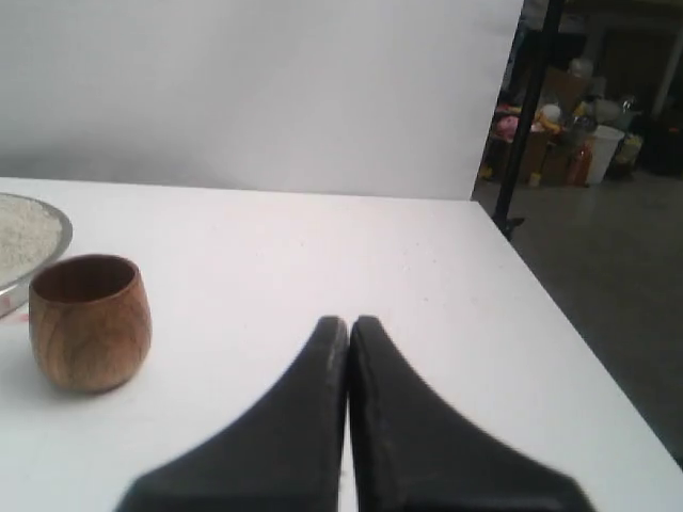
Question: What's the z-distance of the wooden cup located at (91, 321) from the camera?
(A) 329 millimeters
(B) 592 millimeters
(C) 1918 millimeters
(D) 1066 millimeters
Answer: (A) 329 millimeters

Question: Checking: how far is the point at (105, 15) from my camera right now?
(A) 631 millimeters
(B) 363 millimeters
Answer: (A) 631 millimeters

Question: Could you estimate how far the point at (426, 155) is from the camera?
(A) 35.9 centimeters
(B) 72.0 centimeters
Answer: (B) 72.0 centimeters

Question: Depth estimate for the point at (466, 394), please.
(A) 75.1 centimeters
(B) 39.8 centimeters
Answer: (B) 39.8 centimeters

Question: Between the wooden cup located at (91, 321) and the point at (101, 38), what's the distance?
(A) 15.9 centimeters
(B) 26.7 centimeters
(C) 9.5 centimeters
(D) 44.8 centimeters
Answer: (D) 44.8 centimeters

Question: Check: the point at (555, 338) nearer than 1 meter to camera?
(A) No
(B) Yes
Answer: (B) Yes

